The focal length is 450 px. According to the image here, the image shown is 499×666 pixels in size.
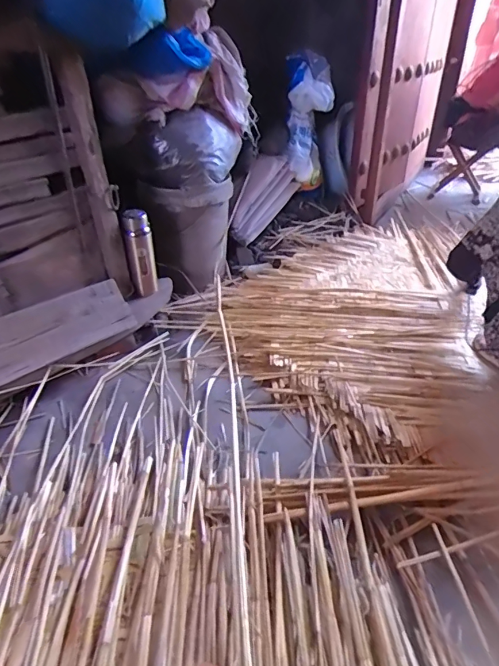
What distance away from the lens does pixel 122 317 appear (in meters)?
1.205

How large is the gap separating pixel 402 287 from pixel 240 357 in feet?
2.359

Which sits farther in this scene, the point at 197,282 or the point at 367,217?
the point at 367,217

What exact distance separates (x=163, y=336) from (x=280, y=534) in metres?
0.732

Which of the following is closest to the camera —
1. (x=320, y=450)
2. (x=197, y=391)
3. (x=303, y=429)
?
(x=320, y=450)

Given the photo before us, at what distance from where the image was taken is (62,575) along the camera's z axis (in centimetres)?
74.3

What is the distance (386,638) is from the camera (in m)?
0.645

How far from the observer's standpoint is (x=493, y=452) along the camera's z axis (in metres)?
0.935

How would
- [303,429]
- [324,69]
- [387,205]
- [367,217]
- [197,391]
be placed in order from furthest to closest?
[387,205] > [367,217] > [324,69] > [197,391] > [303,429]

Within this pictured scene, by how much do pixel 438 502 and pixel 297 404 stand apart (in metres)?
0.392

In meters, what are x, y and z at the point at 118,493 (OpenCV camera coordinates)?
(-0.260, 0.316, 0.886)

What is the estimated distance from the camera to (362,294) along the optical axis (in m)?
1.556

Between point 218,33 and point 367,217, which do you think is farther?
point 367,217

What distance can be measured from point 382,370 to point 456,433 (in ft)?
0.844

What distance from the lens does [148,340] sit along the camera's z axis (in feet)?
4.389

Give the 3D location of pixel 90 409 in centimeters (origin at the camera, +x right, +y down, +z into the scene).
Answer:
(-38.5, 18.5, 108.6)

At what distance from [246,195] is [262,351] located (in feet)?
2.537

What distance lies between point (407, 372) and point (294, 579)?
64.8 centimetres

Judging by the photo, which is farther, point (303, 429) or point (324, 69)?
point (324, 69)

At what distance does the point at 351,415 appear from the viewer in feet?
3.474

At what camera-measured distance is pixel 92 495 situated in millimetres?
889

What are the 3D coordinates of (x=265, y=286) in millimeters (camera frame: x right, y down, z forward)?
(59, -167, 1619)

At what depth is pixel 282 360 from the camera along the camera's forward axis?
123.1 centimetres
